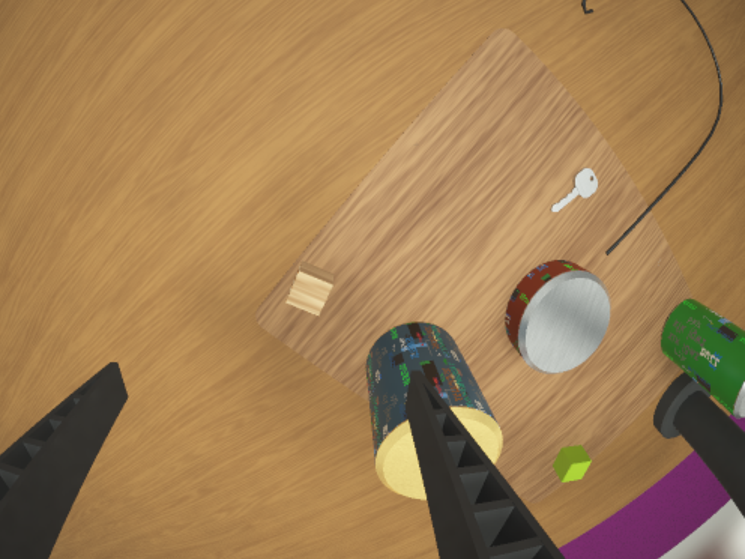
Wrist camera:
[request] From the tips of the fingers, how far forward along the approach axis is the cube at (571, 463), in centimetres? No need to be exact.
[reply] approx. 12 centimetres
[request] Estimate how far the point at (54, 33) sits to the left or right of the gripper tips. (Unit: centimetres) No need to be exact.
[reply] 20 centimetres to the left
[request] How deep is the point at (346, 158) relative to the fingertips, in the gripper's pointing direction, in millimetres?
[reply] approx. 171 millimetres
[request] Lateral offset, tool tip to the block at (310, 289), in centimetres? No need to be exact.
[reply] 1 centimetre to the right
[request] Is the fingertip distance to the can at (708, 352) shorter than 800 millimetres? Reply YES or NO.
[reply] YES
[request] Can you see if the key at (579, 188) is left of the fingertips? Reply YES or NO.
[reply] NO
